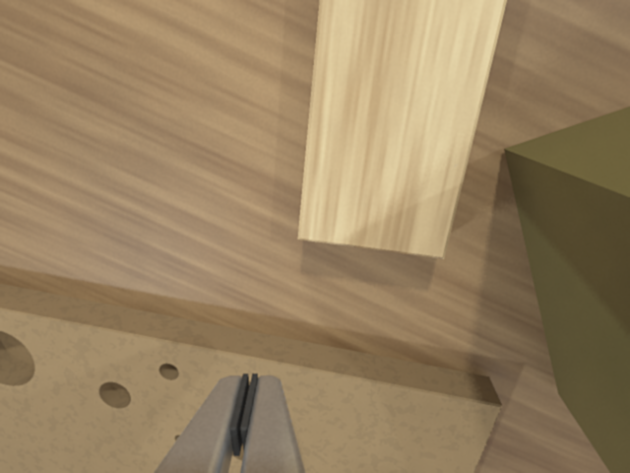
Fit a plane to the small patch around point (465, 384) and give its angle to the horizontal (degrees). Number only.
90
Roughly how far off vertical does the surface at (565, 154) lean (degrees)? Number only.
0
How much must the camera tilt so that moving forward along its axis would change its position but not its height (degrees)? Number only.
69
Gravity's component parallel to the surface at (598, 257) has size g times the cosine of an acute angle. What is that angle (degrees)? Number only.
0
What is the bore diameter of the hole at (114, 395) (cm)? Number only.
1
